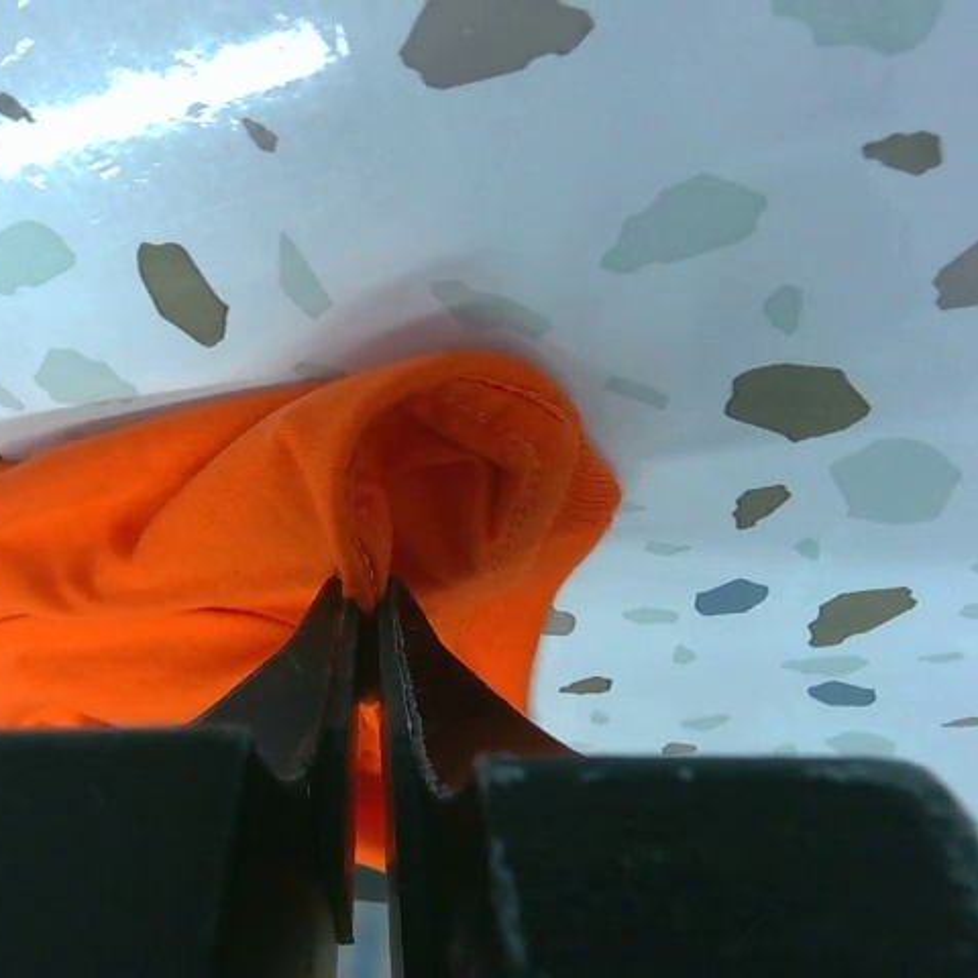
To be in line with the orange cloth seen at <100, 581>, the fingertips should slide 2 in to the left.
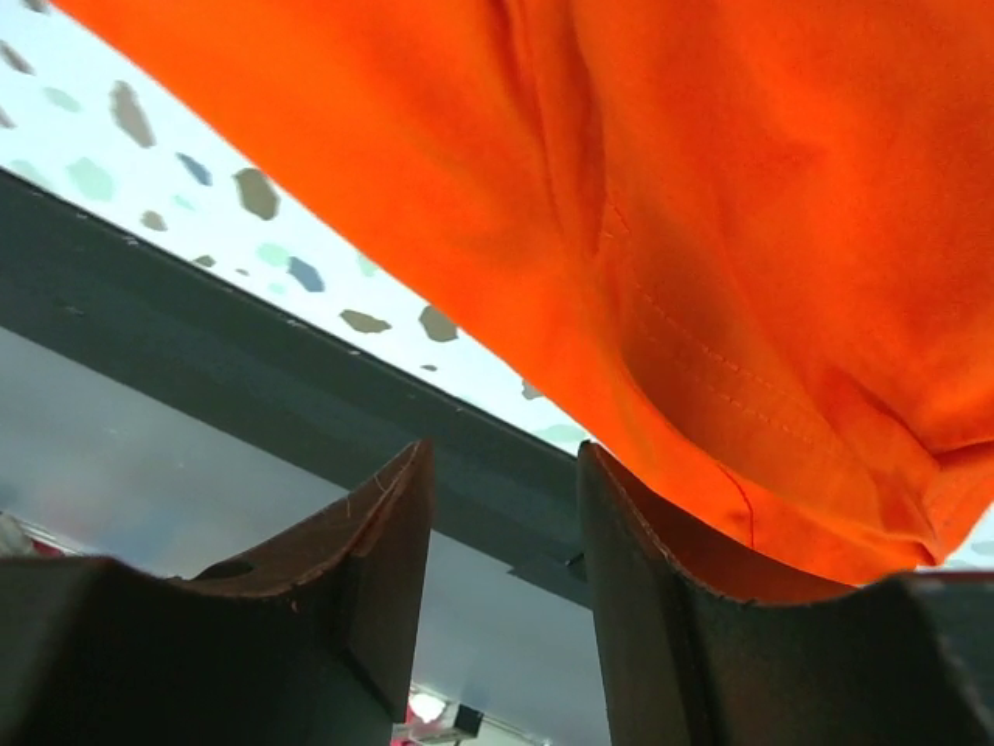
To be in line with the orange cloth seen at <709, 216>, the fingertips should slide 2 in to the right.
